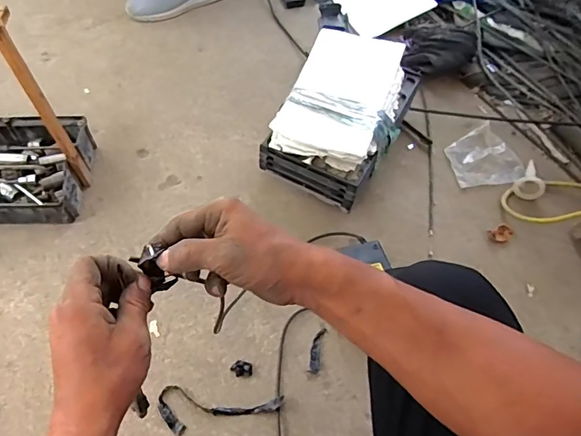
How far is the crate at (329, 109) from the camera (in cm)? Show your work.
Edge pixels: (387, 40), (310, 193)
True span ≈ 32.5 cm
Span in pixels = √((387 − 310)² + (193 − 40)²) = 171 px
Focal length ≈ 460 px
Depth = focal length × true span / span in pixels = 460 × 32.5 / 171 = 87.4 cm
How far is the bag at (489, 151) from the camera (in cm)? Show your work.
Edge pixels: (474, 128), (510, 184)
True span ≈ 12.9 cm
Span in pixels = √((510 − 474)² + (184 − 128)²) = 67 px
Depth = focal length × true span / span in pixels = 460 × 12.9 / 67 = 88.6 cm
